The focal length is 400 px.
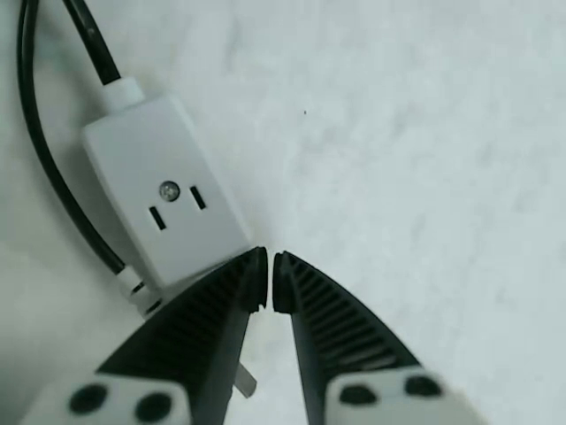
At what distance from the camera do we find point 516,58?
0.483 ft

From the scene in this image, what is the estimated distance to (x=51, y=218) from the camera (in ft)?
0.40

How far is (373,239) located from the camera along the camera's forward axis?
140mm

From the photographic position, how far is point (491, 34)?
0.14 m

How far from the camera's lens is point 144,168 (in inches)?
4.40

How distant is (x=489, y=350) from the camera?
5.95 inches

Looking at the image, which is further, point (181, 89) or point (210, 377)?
point (181, 89)

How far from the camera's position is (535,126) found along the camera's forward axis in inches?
5.87

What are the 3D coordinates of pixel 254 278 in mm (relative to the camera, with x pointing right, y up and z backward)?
(-11, -19, -117)

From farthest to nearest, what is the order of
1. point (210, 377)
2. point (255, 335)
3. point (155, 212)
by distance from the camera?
1. point (255, 335)
2. point (155, 212)
3. point (210, 377)

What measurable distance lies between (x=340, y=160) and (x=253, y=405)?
89mm

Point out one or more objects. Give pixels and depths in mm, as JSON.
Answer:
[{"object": "white table", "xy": [425, 133], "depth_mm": 142}]

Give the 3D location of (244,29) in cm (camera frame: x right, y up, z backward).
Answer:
(-1.5, 5.9, -12.9)

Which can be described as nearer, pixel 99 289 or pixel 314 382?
pixel 314 382

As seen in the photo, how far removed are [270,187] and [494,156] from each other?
8.4 centimetres

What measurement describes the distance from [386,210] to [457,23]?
71mm

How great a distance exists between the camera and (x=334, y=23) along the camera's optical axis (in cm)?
13.5

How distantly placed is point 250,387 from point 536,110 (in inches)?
5.63
